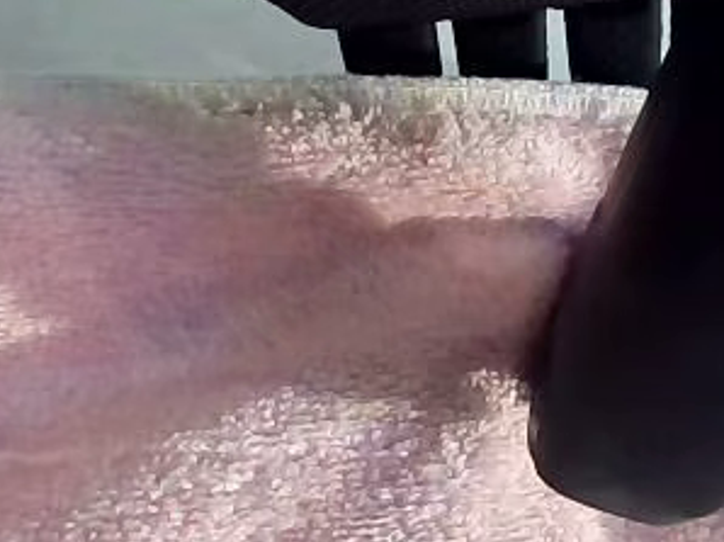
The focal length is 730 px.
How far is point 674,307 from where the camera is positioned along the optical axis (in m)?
0.06

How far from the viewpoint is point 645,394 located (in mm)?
69

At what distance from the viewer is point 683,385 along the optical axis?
0.213 feet

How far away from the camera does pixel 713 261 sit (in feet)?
0.18

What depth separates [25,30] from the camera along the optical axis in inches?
9.25

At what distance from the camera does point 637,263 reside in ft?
0.20

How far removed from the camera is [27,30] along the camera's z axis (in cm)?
23.5

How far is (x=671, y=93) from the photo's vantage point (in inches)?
2.08

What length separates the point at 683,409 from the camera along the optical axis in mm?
67
